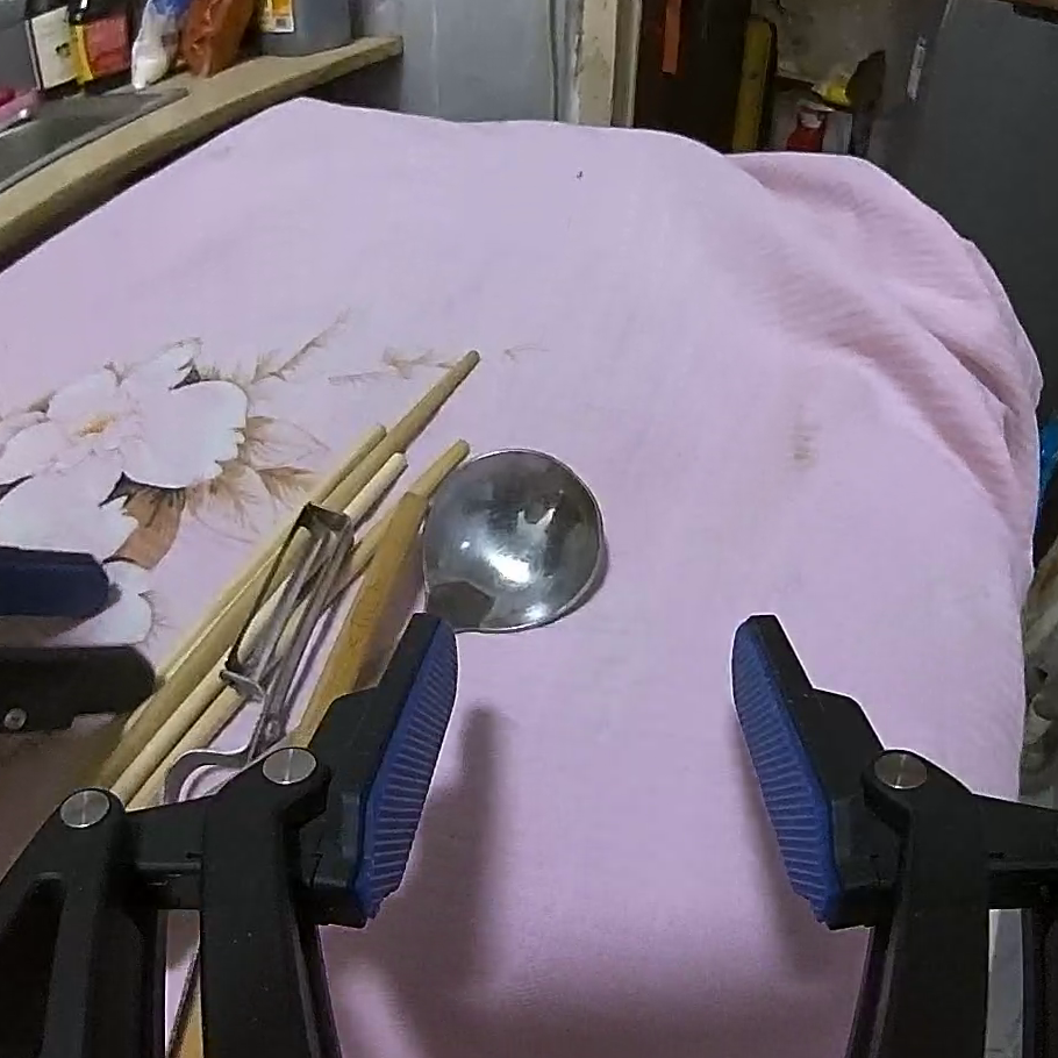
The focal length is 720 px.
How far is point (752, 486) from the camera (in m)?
0.193
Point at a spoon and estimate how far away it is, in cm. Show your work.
Pixel: (515, 542)
Edges: (422, 549), (604, 534)
Size in the image = sqrt((604 - 422)^2 + (549 - 534)^2) = 183 px
Actual size: about 4.4 cm
Distance from the camera = focal length * actual size / size in the image = 720 * 4.4 / 183 = 17.3 cm
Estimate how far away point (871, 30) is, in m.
1.526
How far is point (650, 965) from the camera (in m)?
0.104
